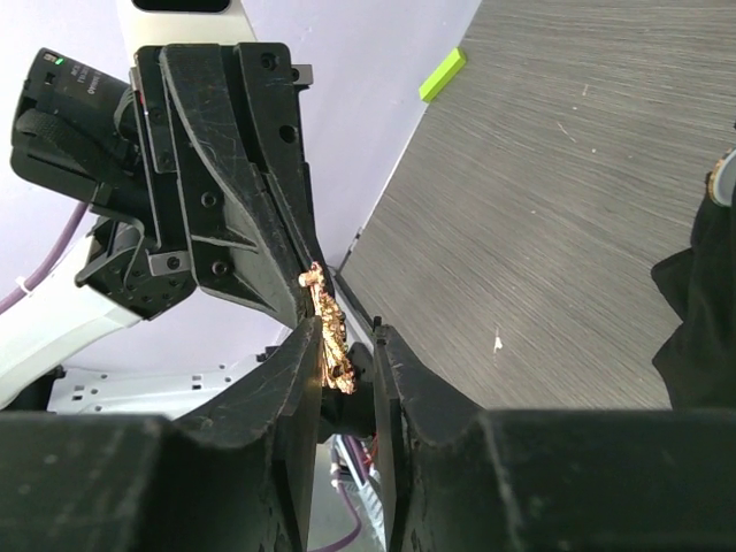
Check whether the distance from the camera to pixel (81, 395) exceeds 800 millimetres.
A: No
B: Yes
A
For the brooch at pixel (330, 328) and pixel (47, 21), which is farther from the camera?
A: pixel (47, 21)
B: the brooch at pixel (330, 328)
A
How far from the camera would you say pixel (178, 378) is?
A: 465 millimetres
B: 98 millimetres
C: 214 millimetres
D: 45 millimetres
A
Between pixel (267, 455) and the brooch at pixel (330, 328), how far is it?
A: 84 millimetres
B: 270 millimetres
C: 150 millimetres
A
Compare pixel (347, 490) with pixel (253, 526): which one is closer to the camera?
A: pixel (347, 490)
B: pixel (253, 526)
B
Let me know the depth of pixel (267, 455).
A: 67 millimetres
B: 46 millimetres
A
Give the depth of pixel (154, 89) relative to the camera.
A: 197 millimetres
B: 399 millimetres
A
